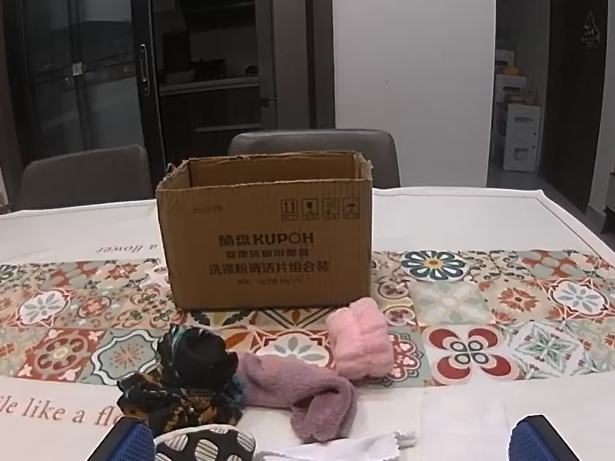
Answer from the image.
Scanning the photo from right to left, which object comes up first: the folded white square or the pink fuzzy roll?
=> The folded white square
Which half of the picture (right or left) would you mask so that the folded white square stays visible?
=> Left
